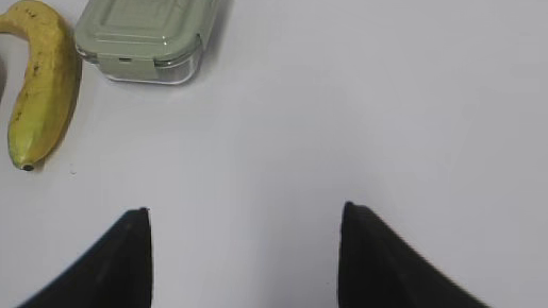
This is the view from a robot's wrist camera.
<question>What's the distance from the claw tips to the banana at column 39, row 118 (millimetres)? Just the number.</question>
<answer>326</answer>
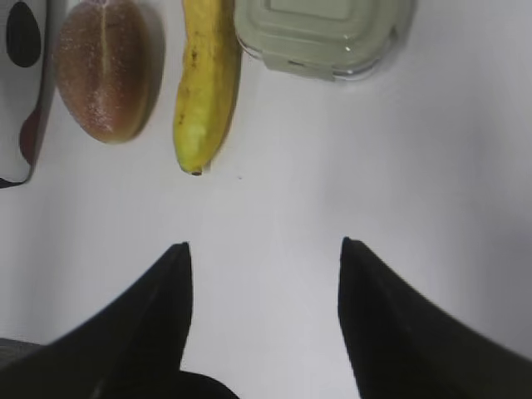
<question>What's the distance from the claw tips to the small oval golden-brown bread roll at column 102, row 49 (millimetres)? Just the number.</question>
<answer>238</answer>
